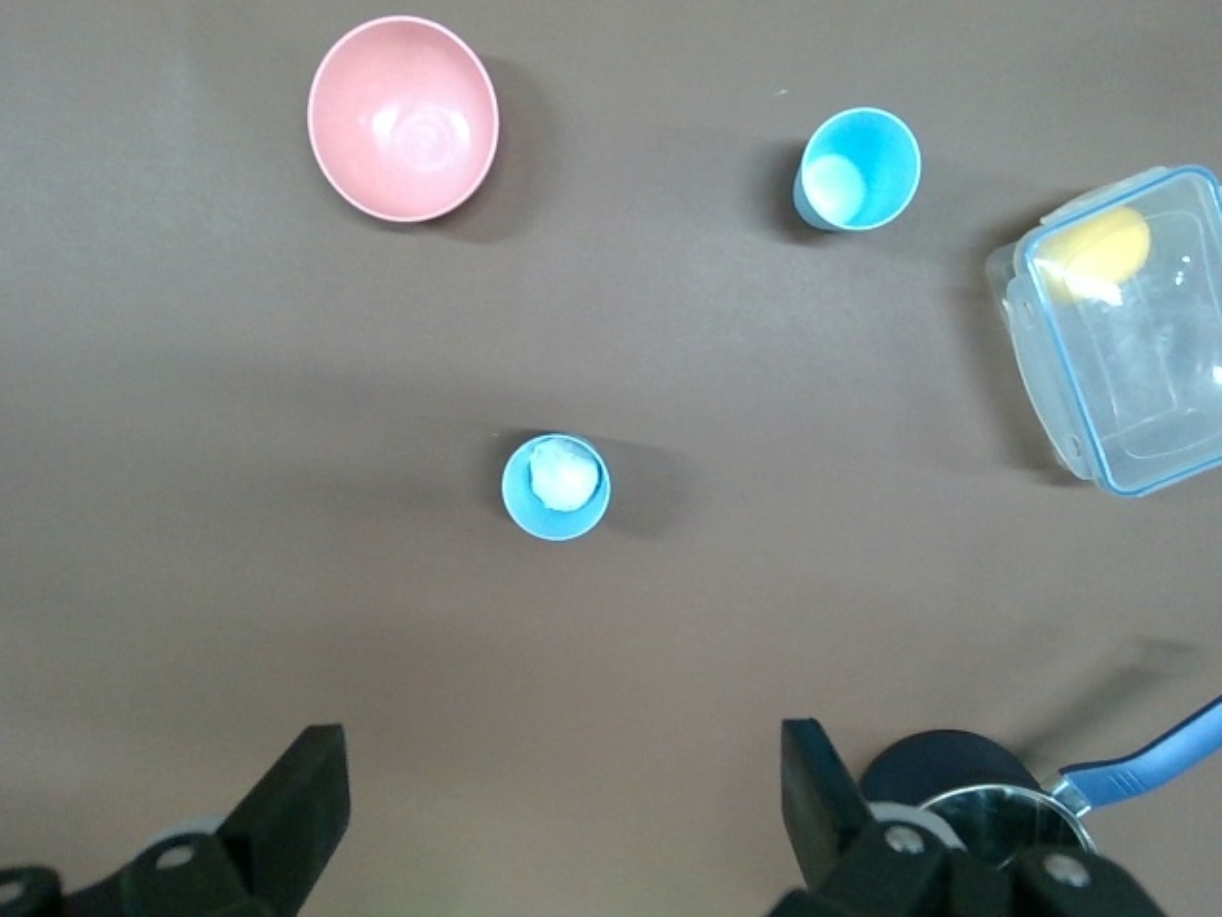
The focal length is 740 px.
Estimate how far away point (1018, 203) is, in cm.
55.1
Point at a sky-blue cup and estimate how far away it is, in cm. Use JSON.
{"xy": [860, 172], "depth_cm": 54.6}
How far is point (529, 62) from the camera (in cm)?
54.8
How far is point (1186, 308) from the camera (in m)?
0.52
